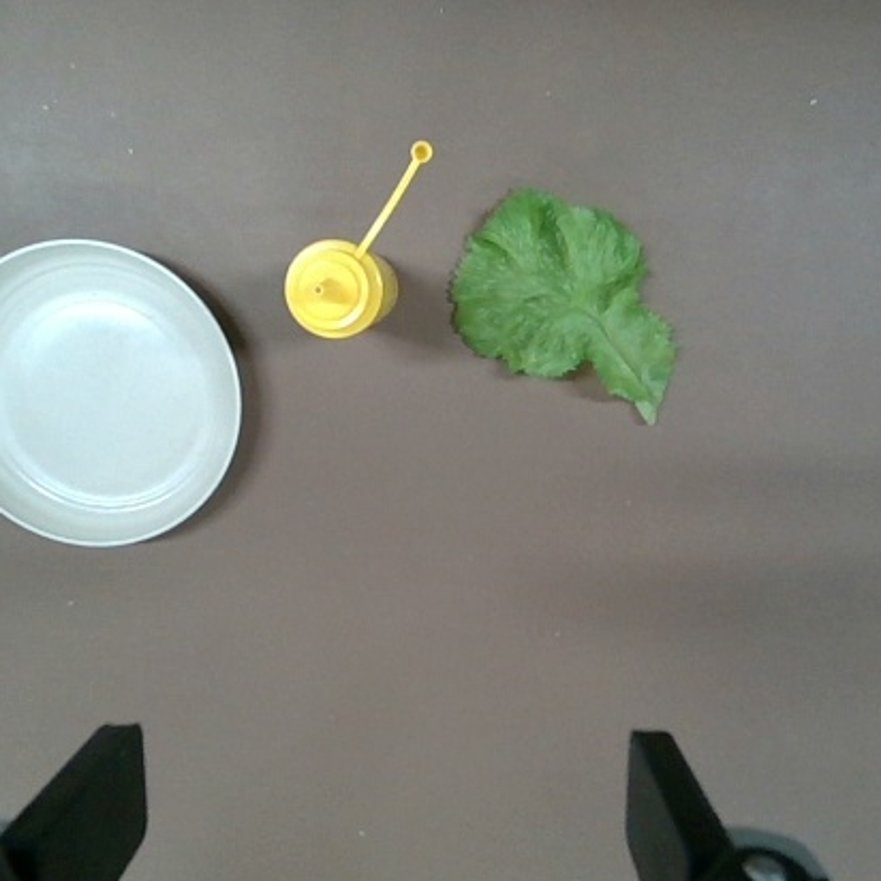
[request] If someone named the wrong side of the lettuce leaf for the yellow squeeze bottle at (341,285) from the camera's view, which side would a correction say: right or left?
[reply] Left.
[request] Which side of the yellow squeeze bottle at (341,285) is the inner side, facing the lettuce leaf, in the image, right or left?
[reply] Right.
